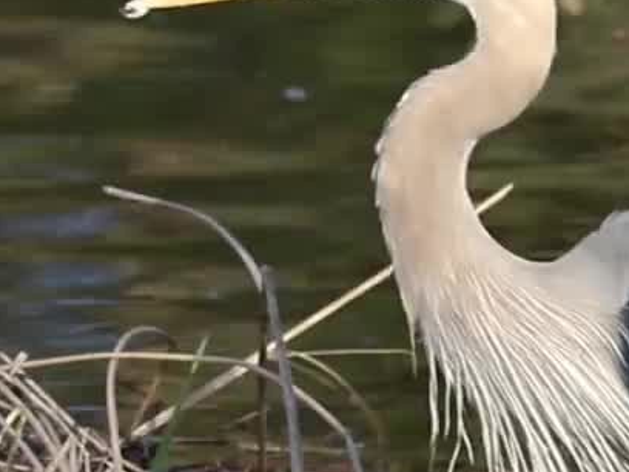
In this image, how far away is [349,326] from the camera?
17.4 metres

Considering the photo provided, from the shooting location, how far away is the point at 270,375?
13.3 metres

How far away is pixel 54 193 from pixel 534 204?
4.45 feet

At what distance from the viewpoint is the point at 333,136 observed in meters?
21.5

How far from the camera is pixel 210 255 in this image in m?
18.8

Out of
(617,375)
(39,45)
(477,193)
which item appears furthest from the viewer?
(39,45)

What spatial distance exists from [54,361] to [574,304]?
1270 mm

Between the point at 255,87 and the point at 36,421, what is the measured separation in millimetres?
9722

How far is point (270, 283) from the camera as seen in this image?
1281 centimetres

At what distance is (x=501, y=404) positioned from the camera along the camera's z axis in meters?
12.9

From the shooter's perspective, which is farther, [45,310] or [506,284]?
[45,310]

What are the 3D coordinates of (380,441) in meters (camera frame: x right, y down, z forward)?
(0.14, 0.45, 15.55)

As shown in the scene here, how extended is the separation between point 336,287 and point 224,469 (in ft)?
10.0

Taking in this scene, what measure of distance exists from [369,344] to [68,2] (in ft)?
27.2

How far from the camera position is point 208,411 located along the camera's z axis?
1607cm

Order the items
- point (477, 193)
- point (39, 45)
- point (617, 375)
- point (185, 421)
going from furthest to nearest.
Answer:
point (39, 45) → point (477, 193) → point (185, 421) → point (617, 375)

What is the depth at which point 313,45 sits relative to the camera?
24.0m

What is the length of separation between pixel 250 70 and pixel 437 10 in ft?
8.47

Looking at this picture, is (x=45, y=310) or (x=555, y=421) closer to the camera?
(x=555, y=421)

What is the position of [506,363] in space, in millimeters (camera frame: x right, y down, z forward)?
(342, 227, 12752)

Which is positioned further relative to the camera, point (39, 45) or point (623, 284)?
point (39, 45)

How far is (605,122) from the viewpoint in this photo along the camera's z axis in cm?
2186

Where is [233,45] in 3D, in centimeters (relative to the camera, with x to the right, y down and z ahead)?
(-27, -64, 2414)
